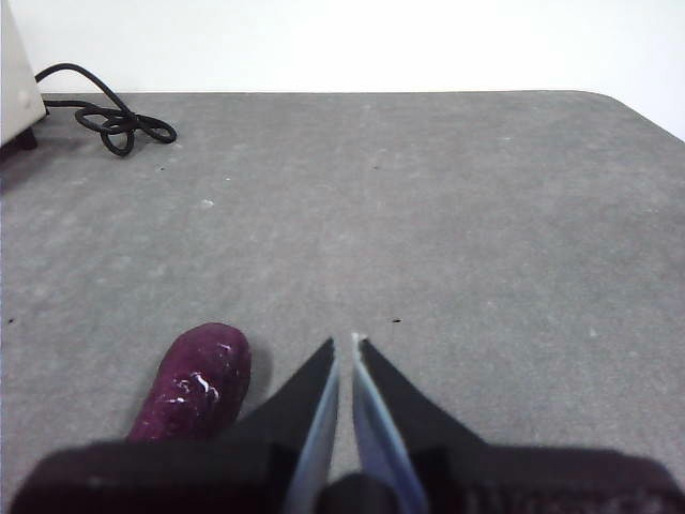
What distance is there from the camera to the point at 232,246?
392mm

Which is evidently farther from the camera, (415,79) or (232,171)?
(415,79)

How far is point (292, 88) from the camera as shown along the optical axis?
2.482 feet

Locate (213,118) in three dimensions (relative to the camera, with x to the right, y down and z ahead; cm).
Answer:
(-18.5, -18.5, 65.0)

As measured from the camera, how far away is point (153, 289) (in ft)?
1.13

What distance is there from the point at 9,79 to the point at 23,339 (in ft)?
1.11

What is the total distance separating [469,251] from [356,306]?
11.4 cm

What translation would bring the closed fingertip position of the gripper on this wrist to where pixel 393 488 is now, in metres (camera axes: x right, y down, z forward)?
(0.007, 0.014, -0.052)

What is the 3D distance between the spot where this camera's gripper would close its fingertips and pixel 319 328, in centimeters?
18.1

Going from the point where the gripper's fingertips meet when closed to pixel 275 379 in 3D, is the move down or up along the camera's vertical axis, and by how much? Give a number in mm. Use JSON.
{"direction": "down", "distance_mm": 45}

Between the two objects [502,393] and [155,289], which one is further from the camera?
[155,289]

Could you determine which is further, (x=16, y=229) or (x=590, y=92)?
(x=590, y=92)

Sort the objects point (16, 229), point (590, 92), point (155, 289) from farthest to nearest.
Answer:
point (590, 92), point (16, 229), point (155, 289)

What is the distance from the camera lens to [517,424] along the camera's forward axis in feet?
0.83

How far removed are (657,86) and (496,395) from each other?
716 millimetres

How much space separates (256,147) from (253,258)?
232mm

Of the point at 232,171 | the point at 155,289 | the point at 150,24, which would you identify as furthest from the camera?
the point at 150,24

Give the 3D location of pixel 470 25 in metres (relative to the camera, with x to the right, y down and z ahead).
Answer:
(0.174, -0.336, 0.706)

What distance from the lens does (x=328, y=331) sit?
0.31 m

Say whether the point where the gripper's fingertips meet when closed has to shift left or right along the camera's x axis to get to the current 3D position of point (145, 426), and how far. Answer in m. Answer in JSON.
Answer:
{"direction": "left", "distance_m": 0.087}

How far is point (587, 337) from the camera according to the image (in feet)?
1.00

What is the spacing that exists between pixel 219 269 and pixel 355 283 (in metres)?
0.10

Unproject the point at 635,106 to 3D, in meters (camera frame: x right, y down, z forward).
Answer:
(0.457, -0.240, 0.780)

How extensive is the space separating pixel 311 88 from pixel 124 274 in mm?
496

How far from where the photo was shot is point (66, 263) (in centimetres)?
37.0

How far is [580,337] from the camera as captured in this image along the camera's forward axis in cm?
30.6

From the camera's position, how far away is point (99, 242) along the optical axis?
0.40m
